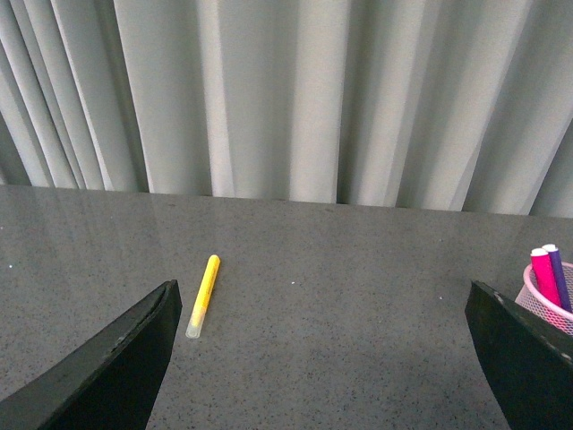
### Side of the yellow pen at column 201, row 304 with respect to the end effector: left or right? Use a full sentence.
For alignment with the yellow pen at column 201, row 304, the direction of travel is left.

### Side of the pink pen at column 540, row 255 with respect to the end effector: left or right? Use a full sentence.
For alignment with the pink pen at column 540, row 255, the direction of travel is right.

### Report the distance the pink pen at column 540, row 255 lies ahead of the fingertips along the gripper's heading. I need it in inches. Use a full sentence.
Only counting the approach direction, the pink pen at column 540, row 255 is forward of the fingertip plane by 8.4 in.

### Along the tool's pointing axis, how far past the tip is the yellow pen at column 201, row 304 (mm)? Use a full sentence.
The forward offset of the yellow pen at column 201, row 304 from the gripper's fingertips along the gripper's axis is 240 mm.

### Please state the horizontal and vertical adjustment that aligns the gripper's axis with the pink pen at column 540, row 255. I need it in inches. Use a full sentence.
The sideways and vertical offset from the gripper's axis to the pink pen at column 540, row 255 is 9.7 in right and 5.5 in down.

